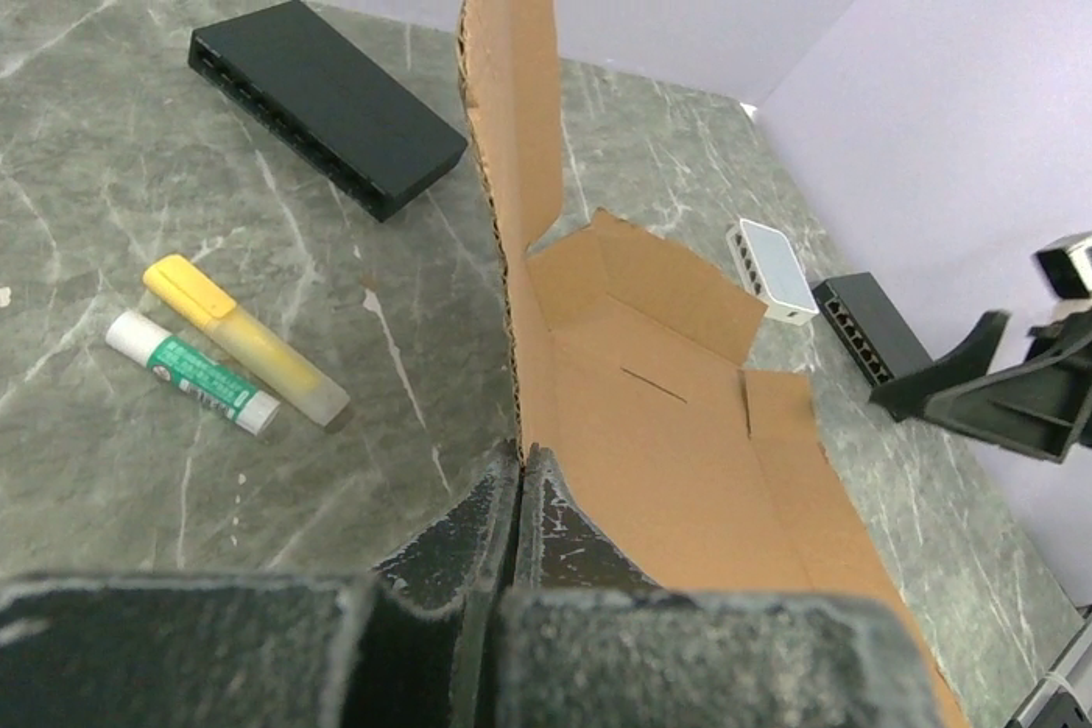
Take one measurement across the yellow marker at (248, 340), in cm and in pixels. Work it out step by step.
True span ~ 11.5 cm
Edge pixels: (156, 264), (337, 414)
Span in the image = sqrt((337 - 156)**2 + (414 - 264)**2) = 235 px
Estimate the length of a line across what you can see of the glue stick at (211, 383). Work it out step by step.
True span ~ 8.3 cm
Edge pixels: (113, 322), (270, 421)
Span in the image = sqrt((270 - 113)**2 + (421 - 322)**2) = 186 px
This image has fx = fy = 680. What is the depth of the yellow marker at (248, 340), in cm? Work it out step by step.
Distance = focal length * true span / span in the image = 680 * 11.5 / 235 = 33.3 cm
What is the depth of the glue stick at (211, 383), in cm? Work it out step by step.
Distance = focal length * true span / span in the image = 680 * 8.3 / 186 = 30.3 cm
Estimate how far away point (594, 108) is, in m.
0.67
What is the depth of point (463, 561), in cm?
8.3
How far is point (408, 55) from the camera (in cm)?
55.6
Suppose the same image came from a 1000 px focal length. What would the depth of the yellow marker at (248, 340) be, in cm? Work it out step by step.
Distance = focal length * true span / span in the image = 1000 * 11.5 / 235 = 48.9 cm
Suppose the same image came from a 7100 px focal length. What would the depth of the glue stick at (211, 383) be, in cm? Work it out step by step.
Distance = focal length * true span / span in the image = 7100 * 8.3 / 186 = 316.8 cm
